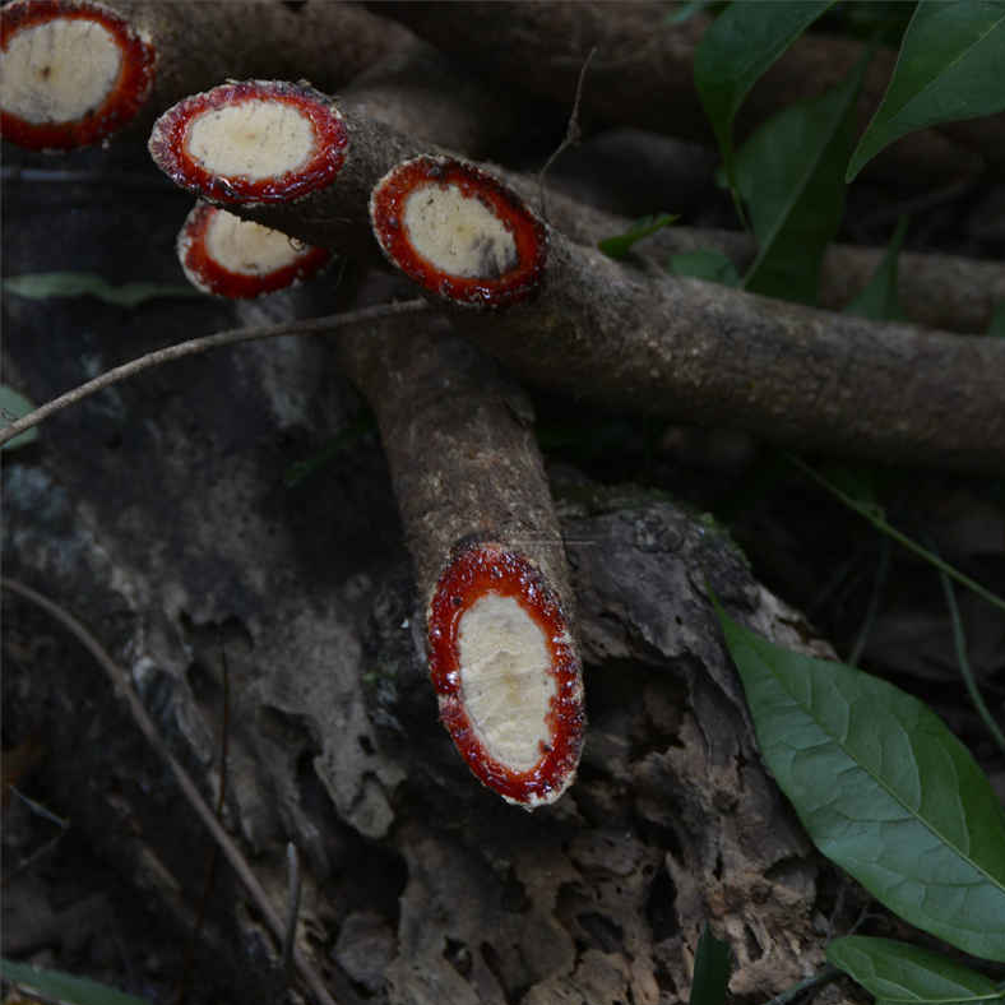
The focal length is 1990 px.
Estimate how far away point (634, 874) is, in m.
0.518
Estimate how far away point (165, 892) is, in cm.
58.8
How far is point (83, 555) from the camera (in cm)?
58.8
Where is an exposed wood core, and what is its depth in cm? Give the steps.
Position in the image: (506, 674)
Opposite edges: (473, 541), (537, 804)
Size in pixels = sqrt((537 - 473)^2 + (804 - 541)^2) = 271 px
True size: about 6.5 cm
Depth = focal length * true size / size in pixels = 1990 * 6.5 / 271 = 47.7 cm
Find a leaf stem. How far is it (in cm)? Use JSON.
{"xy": [1003, 740], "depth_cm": 56.8}
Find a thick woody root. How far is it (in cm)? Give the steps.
Position in the image: (481, 554)
Opposite edges: (416, 320), (546, 802)
Size in pixels = sqrt((546 - 416)^2 + (802 - 320)^2) = 499 px
True size: about 12.3 cm
Depth = focal length * true size / size in pixels = 1990 * 12.3 / 499 = 49.1 cm
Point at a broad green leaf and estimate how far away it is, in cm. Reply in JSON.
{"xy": [911, 810], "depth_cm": 48.7}
